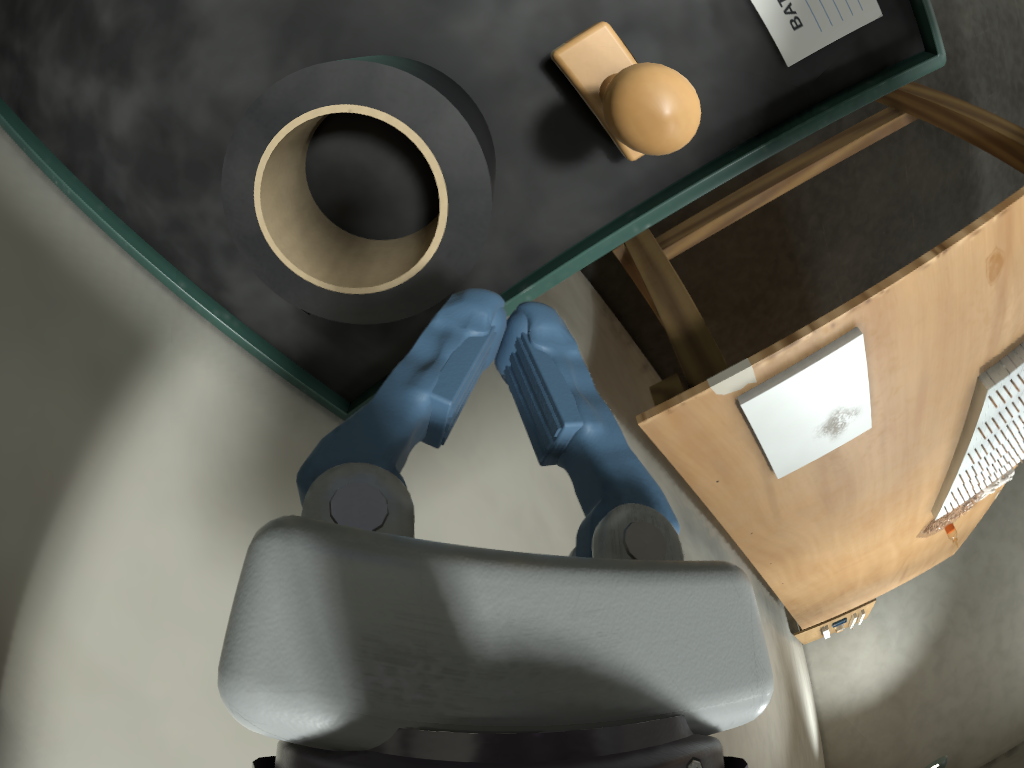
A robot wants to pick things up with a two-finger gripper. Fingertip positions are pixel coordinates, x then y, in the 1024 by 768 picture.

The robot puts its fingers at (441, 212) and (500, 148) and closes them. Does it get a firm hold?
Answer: No

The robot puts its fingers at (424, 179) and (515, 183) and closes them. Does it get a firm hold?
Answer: Yes

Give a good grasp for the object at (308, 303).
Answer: [[258, 91], [326, 148]]

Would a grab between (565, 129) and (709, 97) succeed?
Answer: Yes

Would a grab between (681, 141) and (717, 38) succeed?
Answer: No

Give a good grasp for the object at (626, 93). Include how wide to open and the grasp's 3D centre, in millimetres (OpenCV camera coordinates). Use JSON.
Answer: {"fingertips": [[604, 162], [667, 40]], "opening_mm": 53, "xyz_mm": [43, -98, 125]}

